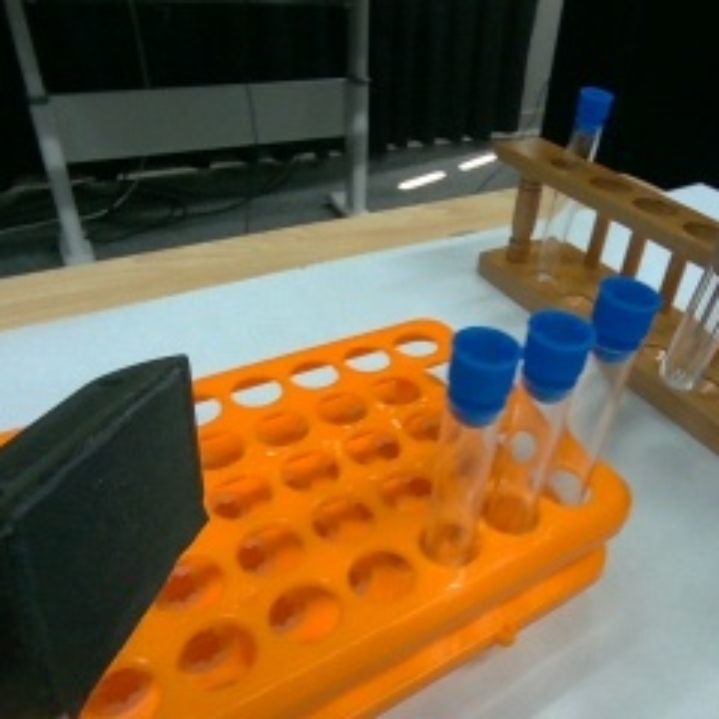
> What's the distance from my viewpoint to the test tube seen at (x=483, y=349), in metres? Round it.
About 0.15 metres.
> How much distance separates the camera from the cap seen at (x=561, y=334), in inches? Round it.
About 6 inches.
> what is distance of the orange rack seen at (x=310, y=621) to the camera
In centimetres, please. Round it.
About 17 centimetres.
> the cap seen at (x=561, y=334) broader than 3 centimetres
Nope.
